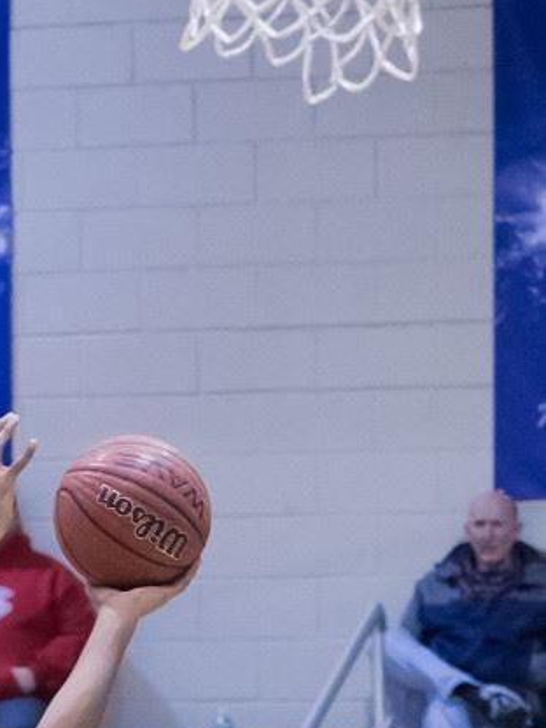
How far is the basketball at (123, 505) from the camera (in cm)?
722.7
